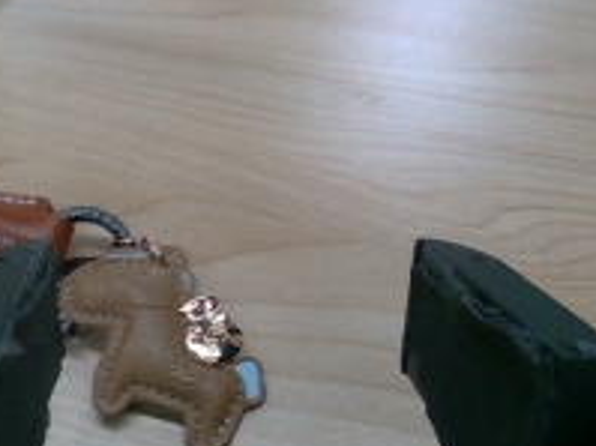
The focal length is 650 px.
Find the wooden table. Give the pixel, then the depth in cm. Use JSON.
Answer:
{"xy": [384, 73], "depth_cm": 24.1}

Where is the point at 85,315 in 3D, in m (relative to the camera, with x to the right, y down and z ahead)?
(-0.053, 0.023, 0.155)

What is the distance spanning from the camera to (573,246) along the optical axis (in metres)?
0.202

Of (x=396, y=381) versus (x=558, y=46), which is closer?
(x=396, y=381)

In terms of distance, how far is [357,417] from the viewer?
0.525ft

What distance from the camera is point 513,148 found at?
0.225m

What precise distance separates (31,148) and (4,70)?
4.2cm

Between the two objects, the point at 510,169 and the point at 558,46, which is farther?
the point at 558,46

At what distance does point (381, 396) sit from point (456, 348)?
7.9 centimetres

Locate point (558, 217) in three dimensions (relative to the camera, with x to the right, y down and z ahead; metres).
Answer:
(0.075, -0.001, 0.208)

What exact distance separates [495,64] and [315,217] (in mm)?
100

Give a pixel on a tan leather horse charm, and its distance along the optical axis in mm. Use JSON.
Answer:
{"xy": [154, 342], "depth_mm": 154}

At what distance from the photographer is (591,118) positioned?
23.7 cm

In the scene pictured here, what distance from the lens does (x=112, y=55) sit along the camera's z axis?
23.1cm

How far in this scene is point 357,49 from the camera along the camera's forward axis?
24.7 cm

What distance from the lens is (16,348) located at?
71 millimetres

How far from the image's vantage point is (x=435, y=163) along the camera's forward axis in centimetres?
21.6

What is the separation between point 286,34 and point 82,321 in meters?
0.142

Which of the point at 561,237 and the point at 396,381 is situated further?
the point at 561,237
